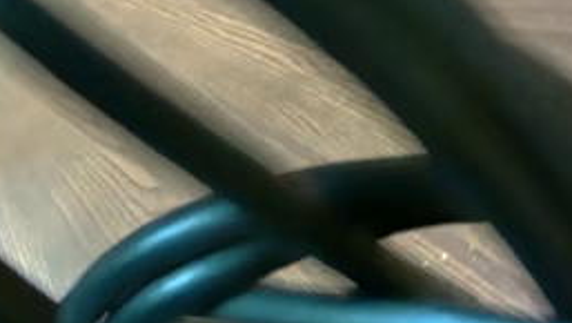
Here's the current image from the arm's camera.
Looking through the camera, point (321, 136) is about 52.2 cm away.
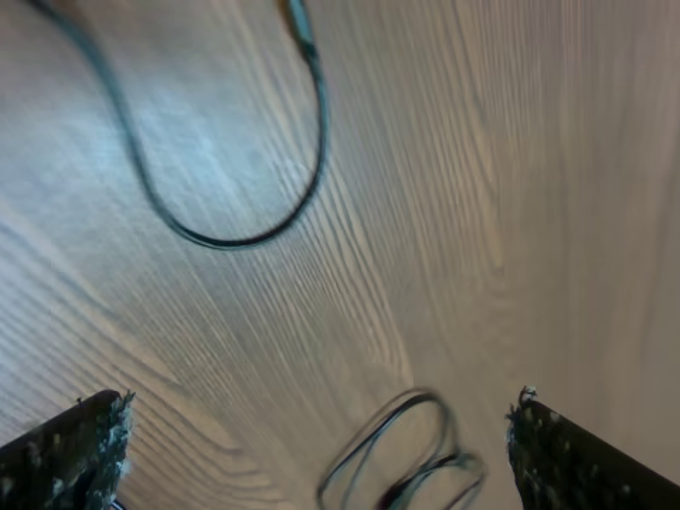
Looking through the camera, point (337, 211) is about 31.0 cm away.
